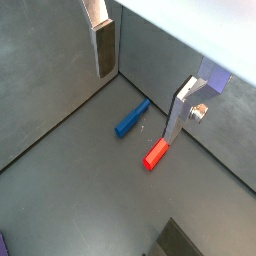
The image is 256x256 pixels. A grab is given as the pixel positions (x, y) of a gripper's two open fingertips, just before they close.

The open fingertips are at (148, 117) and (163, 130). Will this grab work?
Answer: No

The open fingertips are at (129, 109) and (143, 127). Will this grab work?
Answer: Yes

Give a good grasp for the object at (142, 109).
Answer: [[128, 112], [142, 124]]

